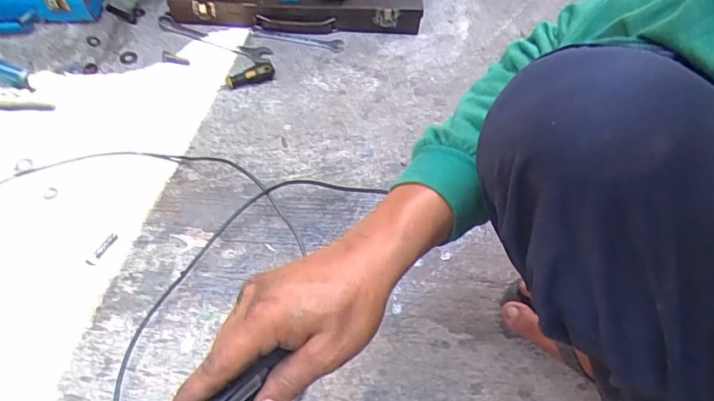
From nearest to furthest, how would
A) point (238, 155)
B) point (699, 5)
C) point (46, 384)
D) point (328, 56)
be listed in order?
1. point (699, 5)
2. point (46, 384)
3. point (238, 155)
4. point (328, 56)

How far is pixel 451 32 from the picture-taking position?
874mm

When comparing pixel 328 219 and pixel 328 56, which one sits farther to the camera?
pixel 328 56

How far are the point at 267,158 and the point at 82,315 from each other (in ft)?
1.021

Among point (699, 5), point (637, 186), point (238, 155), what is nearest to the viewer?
point (637, 186)

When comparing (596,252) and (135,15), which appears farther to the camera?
(135,15)

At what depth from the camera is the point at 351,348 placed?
297 millimetres

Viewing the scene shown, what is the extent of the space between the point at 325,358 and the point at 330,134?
48.3 cm

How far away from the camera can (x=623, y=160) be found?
0.212m

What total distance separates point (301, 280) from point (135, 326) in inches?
14.79

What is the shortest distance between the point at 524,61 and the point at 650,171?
17.6 centimetres

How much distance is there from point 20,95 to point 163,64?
23.3cm

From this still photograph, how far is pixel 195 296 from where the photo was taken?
0.591m

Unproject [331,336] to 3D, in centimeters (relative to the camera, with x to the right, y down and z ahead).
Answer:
(-1.5, 8.2, 28.9)

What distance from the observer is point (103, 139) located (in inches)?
30.01

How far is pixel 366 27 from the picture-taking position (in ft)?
2.945

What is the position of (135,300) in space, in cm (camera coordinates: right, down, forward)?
(-27.4, 12.4, 59.1)

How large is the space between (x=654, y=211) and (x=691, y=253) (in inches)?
1.09

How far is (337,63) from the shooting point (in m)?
0.834

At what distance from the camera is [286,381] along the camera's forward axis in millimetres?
295

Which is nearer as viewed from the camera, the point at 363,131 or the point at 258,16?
the point at 363,131

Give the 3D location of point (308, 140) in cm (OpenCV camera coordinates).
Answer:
(-7.4, -9.1, 72.6)

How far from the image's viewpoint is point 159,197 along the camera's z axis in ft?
2.197
